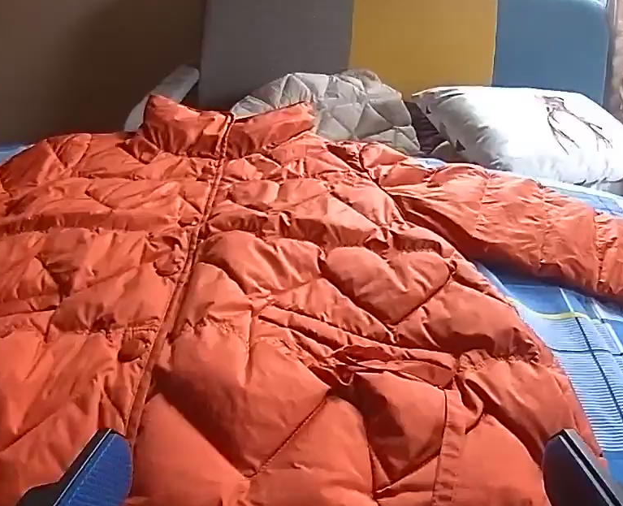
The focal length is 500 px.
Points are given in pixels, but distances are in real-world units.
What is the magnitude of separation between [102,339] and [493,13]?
4.034ft

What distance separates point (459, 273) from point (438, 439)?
167 mm

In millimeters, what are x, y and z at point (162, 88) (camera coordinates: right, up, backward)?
(-307, 339, -967)

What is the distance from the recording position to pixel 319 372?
260 mm

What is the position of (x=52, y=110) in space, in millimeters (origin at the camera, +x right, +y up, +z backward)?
(-877, 498, -1503)

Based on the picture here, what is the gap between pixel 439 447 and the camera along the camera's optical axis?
211 mm

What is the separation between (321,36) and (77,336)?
3.407 feet

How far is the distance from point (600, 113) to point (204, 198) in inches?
38.21

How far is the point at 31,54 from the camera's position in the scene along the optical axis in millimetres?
1401

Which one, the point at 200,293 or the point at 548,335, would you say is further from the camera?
the point at 548,335

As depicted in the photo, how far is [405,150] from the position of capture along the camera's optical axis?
3.468 feet

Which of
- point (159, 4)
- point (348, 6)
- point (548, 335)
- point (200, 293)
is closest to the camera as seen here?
point (200, 293)

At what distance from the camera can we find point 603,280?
1.378ft

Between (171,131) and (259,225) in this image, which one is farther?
(171,131)

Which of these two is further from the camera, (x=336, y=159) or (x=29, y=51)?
(x=29, y=51)

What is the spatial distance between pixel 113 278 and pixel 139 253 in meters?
0.042

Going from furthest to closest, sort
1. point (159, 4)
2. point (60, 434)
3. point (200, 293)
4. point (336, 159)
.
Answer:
point (159, 4)
point (336, 159)
point (200, 293)
point (60, 434)

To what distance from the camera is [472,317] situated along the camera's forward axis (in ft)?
0.995

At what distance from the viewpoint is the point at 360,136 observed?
104.8 cm

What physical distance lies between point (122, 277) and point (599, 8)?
1.442 meters

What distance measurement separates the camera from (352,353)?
27.6 cm

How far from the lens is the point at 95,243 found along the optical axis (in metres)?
0.361

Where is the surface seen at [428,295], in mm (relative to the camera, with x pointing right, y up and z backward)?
(81, -29, -343)
